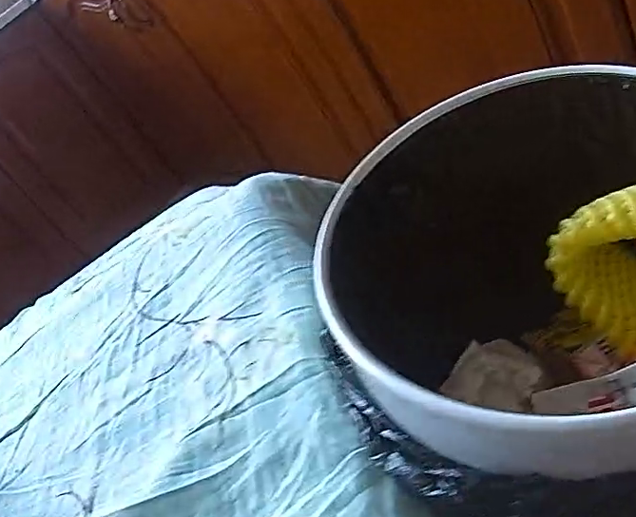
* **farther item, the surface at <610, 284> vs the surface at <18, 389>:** surface at <18, 389>
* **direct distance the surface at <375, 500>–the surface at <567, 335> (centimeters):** 18.3
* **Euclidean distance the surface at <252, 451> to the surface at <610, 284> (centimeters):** 17.2
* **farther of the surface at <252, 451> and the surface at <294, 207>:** surface at <294, 207>
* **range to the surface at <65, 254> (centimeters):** 151.8
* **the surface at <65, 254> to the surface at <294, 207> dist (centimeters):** 131.8
